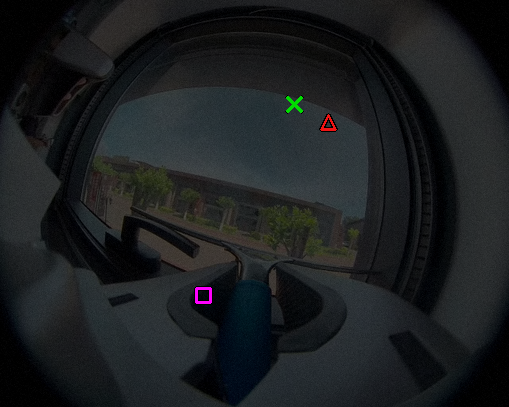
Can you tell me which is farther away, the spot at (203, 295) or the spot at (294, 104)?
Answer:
spot at (294, 104)
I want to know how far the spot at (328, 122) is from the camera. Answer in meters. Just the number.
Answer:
1.031
